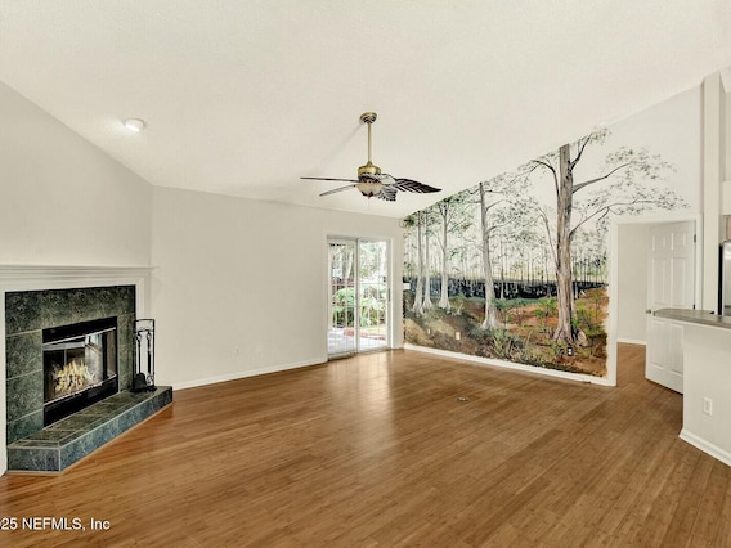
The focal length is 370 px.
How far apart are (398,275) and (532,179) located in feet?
9.73

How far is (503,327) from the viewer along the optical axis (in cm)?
591

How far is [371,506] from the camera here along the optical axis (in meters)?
2.35

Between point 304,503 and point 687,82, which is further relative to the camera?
point 687,82

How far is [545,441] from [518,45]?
3.36 m

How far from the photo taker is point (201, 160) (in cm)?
415

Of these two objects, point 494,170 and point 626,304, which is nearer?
point 494,170

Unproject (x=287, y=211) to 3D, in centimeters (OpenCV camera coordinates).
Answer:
(-117, -95, 576)

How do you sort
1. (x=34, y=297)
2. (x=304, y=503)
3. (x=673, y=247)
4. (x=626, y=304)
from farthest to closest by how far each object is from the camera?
1. (x=626, y=304)
2. (x=673, y=247)
3. (x=34, y=297)
4. (x=304, y=503)

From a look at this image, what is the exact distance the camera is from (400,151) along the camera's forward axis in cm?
453

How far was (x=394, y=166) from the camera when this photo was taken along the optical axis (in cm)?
492

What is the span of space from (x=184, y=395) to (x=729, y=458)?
5264mm

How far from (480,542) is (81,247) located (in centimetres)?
394

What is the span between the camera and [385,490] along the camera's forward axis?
2.51 m

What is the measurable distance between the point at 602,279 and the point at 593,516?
352 cm

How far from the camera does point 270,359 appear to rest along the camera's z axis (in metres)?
5.58

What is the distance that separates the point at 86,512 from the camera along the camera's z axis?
7.74ft

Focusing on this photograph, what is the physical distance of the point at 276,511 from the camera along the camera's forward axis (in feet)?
7.62

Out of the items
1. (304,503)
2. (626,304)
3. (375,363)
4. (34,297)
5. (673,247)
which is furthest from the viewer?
(626,304)

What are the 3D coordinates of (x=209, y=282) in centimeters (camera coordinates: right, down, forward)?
(-203, 11, 500)

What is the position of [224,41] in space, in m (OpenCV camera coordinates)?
(-0.92, -1.54, 2.52)

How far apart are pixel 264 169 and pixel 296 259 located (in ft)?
5.49

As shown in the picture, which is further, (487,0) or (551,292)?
(551,292)
